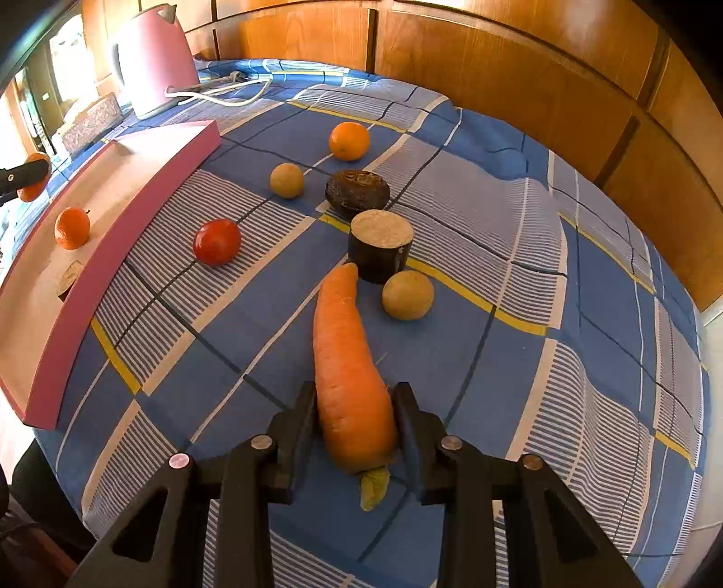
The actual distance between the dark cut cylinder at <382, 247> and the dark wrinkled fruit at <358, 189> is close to 0.06 m.
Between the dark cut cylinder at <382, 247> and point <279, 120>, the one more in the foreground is the dark cut cylinder at <382, 247>.
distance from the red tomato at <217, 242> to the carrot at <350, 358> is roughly 0.10 m
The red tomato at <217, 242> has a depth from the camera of 0.14 m.
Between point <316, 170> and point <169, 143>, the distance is 0.19 m.
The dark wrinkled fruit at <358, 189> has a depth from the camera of 0.17 m.
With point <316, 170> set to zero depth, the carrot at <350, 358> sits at -0.09 m.
